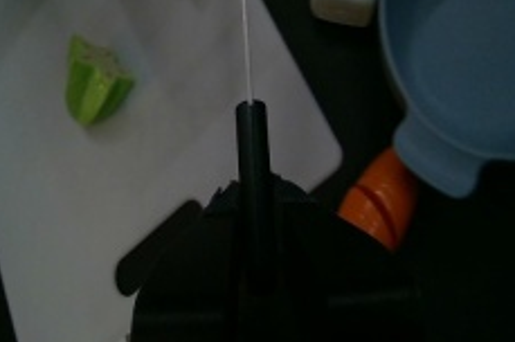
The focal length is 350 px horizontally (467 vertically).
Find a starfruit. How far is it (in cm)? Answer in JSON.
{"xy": [100, 82], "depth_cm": 26.0}
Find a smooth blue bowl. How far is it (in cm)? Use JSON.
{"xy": [480, 37], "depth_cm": 21.6}
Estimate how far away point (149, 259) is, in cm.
26.0
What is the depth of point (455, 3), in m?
0.222
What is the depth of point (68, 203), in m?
0.290
